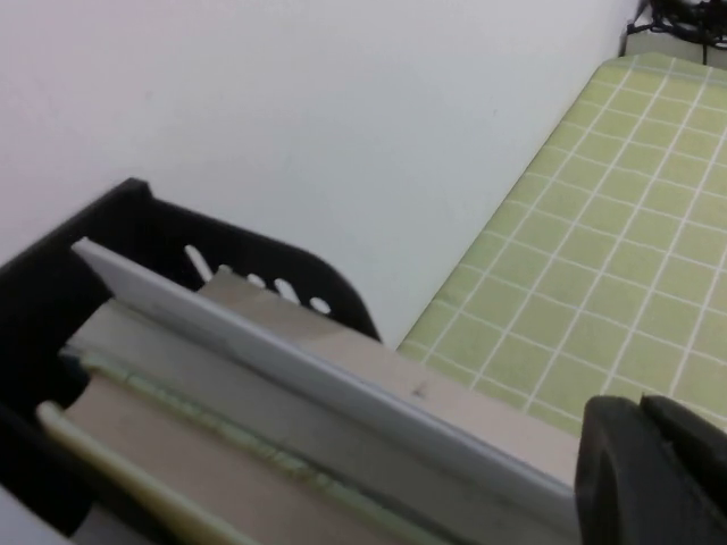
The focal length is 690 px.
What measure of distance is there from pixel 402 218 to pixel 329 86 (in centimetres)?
13.6

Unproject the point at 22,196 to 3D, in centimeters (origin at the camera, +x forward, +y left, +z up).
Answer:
(20.0, 9.8, 2.4)

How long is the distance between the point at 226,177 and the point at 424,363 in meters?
0.261

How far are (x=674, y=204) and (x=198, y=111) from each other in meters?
0.482

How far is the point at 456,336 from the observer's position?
20.12 inches

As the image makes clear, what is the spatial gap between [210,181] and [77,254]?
68 mm

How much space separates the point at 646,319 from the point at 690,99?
31.8cm

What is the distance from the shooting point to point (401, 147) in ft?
1.318

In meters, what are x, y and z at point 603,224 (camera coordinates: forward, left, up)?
(0.590, -0.202, 0.047)

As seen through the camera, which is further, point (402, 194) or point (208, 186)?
point (402, 194)

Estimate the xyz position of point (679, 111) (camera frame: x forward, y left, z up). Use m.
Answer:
(0.700, -0.315, 0.169)

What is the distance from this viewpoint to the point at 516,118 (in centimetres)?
56.6

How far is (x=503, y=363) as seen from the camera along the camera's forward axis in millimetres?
492

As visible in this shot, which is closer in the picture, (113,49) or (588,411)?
(588,411)

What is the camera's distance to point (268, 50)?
0.891 feet

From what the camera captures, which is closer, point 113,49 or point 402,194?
point 113,49

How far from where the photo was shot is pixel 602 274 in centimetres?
55.0

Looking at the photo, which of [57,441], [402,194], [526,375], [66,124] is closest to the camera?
[57,441]

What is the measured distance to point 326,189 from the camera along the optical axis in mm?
345

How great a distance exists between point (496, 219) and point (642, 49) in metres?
0.378

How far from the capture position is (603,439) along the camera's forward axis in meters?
0.101

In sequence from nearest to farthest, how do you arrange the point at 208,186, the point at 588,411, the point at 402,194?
1. the point at 588,411
2. the point at 208,186
3. the point at 402,194

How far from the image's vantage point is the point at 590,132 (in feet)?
2.241
